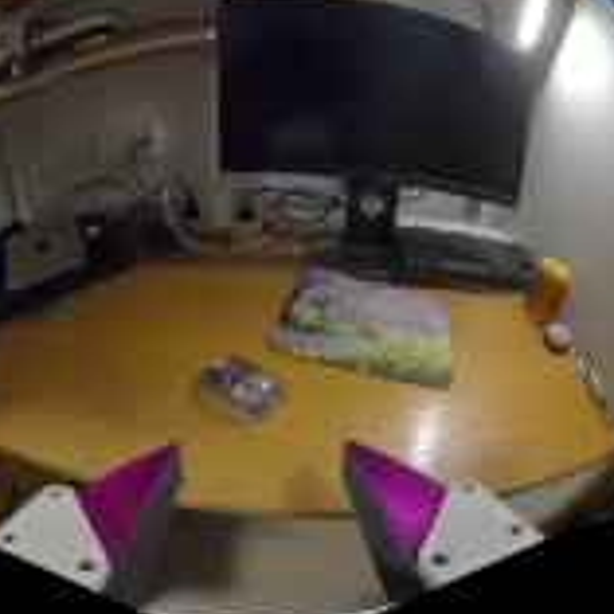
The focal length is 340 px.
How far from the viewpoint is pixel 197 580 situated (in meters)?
0.767

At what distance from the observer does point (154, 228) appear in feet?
2.406

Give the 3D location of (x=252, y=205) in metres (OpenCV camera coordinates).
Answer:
(-0.118, -0.229, 0.740)

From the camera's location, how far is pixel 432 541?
73mm

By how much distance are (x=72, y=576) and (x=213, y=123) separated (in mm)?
833

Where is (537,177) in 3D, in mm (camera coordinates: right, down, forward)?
(547, -298, 607)

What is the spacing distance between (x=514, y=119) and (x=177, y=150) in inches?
29.34

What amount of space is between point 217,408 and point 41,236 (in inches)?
23.16

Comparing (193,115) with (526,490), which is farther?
(193,115)

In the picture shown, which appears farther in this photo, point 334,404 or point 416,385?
point 416,385

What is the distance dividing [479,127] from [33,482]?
102.0cm

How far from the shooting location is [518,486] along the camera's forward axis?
30.0 centimetres

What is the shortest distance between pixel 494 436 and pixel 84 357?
22.16 inches

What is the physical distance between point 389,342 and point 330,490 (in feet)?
0.800

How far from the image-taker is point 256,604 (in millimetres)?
728

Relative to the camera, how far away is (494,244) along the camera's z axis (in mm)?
675

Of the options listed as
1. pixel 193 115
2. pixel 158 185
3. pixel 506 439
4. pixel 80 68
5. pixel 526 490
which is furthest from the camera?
pixel 158 185

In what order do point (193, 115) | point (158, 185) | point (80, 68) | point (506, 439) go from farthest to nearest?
point (158, 185) → point (193, 115) → point (80, 68) → point (506, 439)

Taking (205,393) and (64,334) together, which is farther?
(64,334)

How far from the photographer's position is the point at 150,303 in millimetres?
521

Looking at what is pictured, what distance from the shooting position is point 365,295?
58.1 cm

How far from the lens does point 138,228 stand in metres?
0.743

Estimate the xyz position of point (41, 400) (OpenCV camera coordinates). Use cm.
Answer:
(-34.1, 12.1, 33.1)
